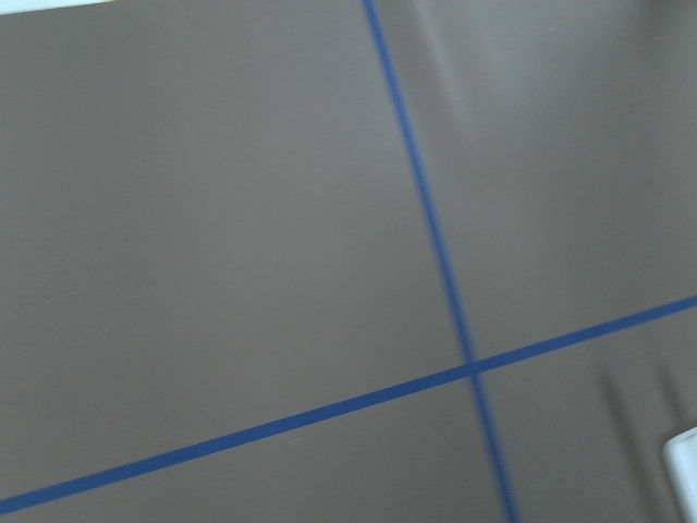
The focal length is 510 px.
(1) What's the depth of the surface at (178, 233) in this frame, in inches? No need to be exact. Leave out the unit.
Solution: 16
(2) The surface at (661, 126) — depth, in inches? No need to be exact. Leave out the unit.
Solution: 21
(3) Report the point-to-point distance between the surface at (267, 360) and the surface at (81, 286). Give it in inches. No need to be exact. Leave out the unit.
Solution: 6
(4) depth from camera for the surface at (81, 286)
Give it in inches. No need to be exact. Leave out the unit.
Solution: 15
